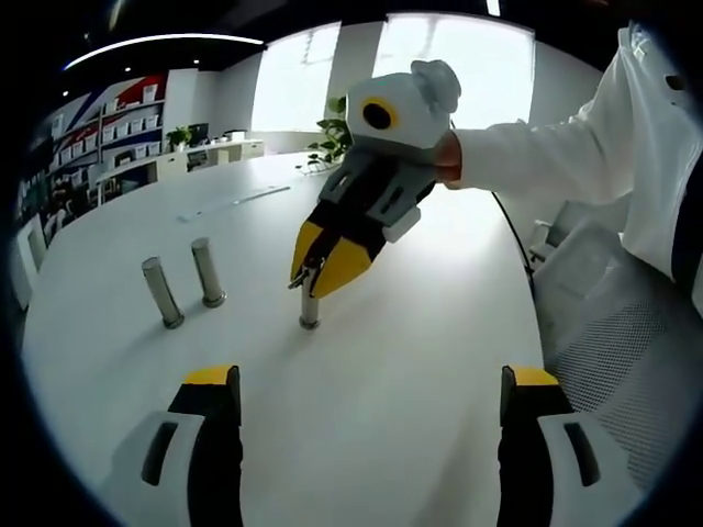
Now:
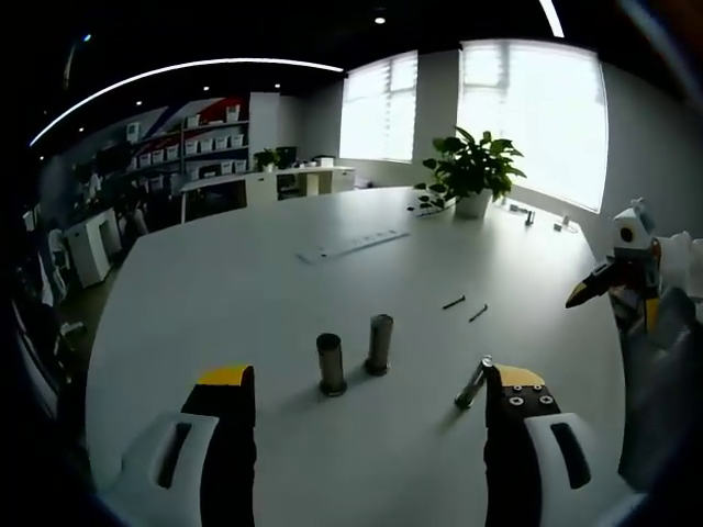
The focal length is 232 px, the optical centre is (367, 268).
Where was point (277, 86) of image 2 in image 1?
[196, 62]
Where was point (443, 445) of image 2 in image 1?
[267, 375]
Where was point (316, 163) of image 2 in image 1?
[227, 138]
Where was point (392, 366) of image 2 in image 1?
[228, 296]
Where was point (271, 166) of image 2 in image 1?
[183, 145]
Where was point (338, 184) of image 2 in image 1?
[247, 157]
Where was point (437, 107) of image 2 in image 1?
[352, 76]
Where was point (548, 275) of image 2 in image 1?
[438, 217]
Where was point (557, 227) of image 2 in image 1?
hidden
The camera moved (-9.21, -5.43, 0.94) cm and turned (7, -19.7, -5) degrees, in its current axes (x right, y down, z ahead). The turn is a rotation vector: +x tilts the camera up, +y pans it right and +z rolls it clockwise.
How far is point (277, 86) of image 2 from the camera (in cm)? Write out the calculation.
Same point in image 1: (196, 62)
Lens distortion: too large to triangulate
Depth ≈ 376.4 cm
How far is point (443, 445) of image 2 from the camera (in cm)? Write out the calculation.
Same point in image 1: (267, 375)
Lens distortion: too large to triangulate
Depth ≈ 14.4 cm
